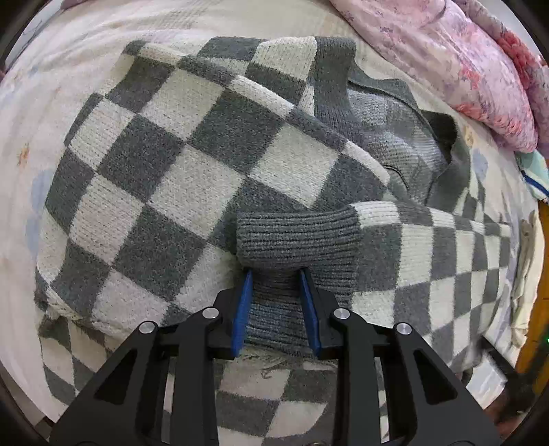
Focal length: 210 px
The sweater at [192, 165] appears at a camera distance of one hundred nineteen millimetres.
Of the two, the point at [123, 114] and the point at [400, 62], the one nearest the camera is the point at [123, 114].
The cuff at [298, 240] has a depth from the camera of one hundred fourteen millimetres.
The sweater at [192, 165] lies at a distance from the cuff at [298, 240] of about seventy-seven millimetres.
The distance from the camera to the point at [247, 398] comes out to one hundred thirteen millimetres.
The camera sees the point at [288, 224] at a depth of one hundred seventeen millimetres.
In this image, the depth of the point at [228, 363] is roughly one hundred fourteen millimetres.
